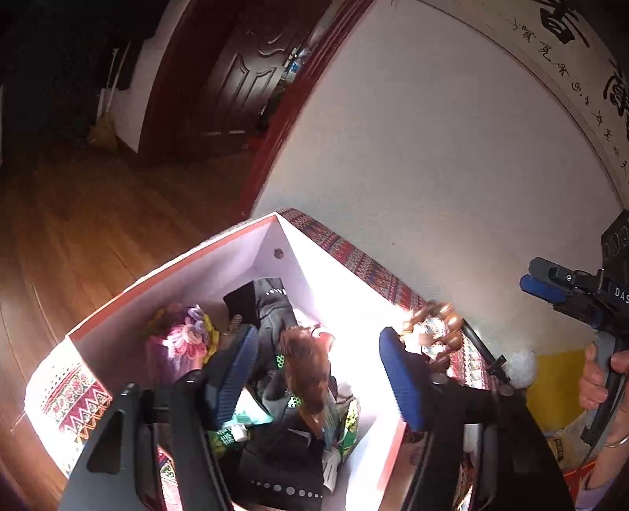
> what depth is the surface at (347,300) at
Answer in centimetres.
about 42.0 centimetres
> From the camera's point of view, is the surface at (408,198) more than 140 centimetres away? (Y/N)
N
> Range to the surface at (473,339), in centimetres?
about 68.1 centimetres
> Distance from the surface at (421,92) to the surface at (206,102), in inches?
about 49.9 inches
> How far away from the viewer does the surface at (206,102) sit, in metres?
about 1.152 metres
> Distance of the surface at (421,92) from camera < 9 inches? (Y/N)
N
